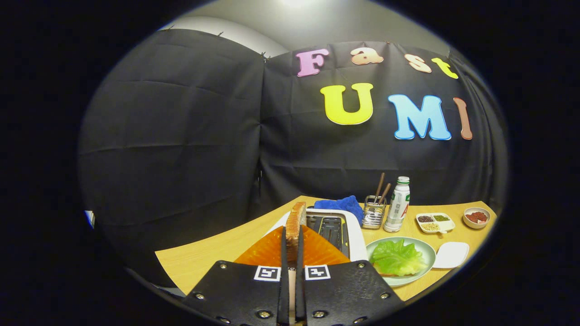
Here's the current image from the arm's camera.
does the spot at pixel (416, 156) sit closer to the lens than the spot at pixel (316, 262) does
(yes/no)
no
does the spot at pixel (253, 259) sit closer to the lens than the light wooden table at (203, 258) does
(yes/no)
yes
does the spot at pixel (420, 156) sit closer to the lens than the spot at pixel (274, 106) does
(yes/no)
yes
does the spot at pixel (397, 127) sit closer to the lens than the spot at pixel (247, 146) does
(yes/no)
yes
